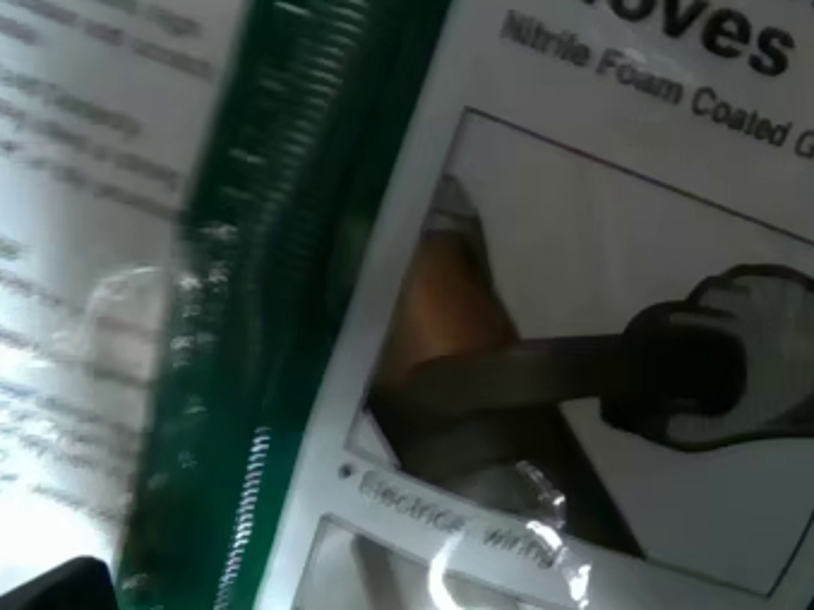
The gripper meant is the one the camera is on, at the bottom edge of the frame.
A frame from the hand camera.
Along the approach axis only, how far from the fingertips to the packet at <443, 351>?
About 0.8 cm, forward only.
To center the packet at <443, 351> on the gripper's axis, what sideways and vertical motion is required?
Go 0.4 cm to the left and 3.0 cm up.
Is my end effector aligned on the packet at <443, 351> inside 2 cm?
no
